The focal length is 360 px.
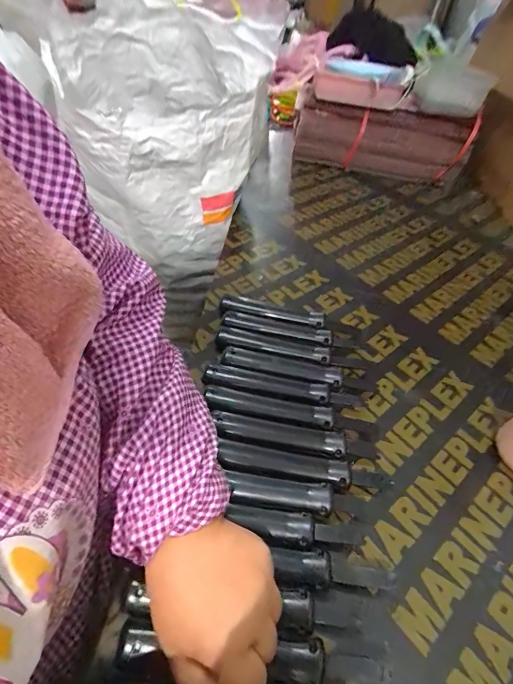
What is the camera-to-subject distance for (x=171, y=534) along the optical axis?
258 millimetres

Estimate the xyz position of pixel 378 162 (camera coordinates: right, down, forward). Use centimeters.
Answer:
(28.5, -41.7, 83.4)

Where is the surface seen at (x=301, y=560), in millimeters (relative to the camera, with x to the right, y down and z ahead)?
(38, 186, 305)

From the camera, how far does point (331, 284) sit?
0.58 m

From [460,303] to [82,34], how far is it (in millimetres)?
697

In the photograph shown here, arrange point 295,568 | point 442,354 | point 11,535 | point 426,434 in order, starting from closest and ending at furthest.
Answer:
point 11,535
point 295,568
point 426,434
point 442,354

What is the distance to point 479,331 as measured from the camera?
529 millimetres

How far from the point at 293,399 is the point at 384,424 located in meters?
0.11

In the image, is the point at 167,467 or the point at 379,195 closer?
the point at 167,467

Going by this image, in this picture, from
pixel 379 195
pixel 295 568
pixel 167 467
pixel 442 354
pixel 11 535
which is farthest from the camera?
pixel 379 195

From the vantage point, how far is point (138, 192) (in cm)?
51.9

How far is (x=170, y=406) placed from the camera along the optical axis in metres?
0.28

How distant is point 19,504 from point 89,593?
181mm

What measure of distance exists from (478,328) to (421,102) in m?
0.47

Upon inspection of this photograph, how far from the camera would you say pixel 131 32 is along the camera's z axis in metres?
0.54

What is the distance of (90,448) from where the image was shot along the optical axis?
22.7 cm

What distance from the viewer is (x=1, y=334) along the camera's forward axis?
0.15 metres

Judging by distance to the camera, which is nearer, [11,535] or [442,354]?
[11,535]

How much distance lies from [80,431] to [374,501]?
0.930ft

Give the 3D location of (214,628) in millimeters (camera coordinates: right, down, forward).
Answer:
(-27, 183, 229)

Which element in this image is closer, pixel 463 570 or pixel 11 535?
pixel 11 535

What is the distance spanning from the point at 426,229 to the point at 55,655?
2.644 feet

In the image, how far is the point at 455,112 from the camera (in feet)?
2.26
